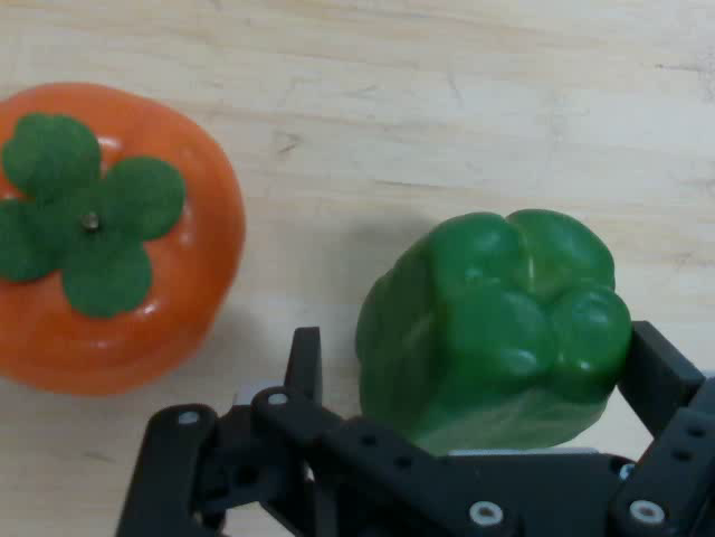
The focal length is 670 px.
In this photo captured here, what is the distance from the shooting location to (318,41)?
26.5 centimetres

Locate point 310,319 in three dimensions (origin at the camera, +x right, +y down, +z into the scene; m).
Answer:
(-0.017, 0.019, 0.242)

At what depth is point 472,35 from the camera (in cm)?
27.7

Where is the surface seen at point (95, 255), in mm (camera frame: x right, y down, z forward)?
(-66, -3, 172)

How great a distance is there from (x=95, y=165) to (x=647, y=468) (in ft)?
0.47

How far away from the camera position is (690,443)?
0.11m

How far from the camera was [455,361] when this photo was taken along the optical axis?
162 mm

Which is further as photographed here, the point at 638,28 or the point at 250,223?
the point at 638,28

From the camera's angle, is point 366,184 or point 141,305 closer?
point 141,305

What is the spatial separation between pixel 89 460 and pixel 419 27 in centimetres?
20.1

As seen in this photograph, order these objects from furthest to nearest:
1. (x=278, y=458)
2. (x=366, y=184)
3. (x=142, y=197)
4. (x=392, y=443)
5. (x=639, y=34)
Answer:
1. (x=639, y=34)
2. (x=366, y=184)
3. (x=142, y=197)
4. (x=278, y=458)
5. (x=392, y=443)

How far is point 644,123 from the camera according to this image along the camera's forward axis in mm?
283

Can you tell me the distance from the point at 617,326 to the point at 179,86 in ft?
0.57

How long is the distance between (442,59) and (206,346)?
146 mm

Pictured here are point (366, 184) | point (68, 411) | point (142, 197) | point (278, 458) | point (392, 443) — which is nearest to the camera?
point (392, 443)

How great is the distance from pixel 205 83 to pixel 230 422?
15.5cm

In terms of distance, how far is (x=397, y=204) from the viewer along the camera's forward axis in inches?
10.12

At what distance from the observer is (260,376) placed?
23.6 centimetres

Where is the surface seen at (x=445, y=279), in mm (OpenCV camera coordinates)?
(23, 3, 175)

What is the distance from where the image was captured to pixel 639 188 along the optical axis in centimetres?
27.6

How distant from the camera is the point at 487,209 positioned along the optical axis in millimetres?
263

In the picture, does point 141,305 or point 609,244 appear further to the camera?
point 609,244

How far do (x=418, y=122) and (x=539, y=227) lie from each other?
91 millimetres
